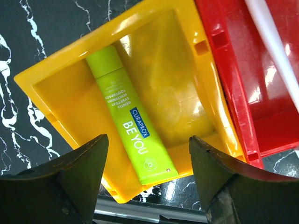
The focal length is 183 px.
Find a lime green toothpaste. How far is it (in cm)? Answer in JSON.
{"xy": [127, 120], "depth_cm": 17.0}
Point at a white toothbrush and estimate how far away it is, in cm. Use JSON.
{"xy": [275, 41], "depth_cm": 14.1}
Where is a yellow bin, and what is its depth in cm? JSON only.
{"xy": [61, 103], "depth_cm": 14.1}
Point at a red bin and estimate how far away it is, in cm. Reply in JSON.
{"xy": [233, 70], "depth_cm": 10.3}
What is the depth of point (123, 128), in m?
0.173
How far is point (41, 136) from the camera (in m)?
0.243
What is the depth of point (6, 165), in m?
0.280
